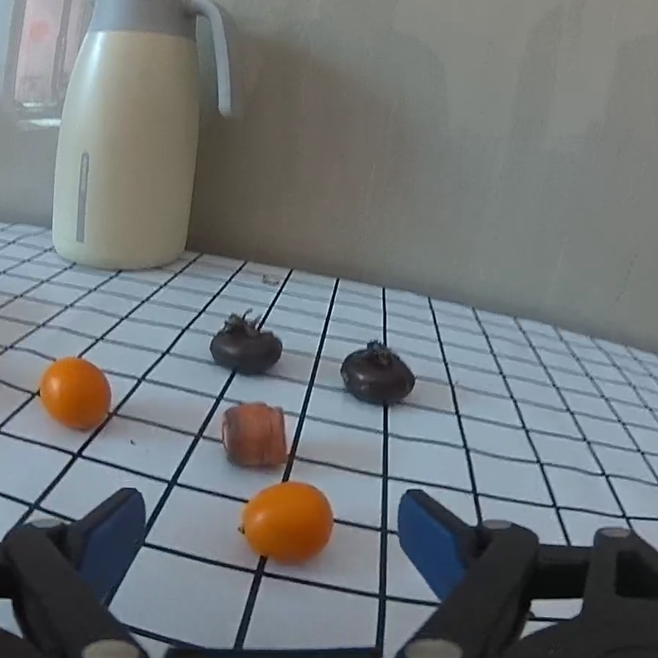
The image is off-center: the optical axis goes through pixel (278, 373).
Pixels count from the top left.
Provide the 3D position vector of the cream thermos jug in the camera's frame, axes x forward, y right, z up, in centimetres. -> (43.2, -12.6, 17.8)
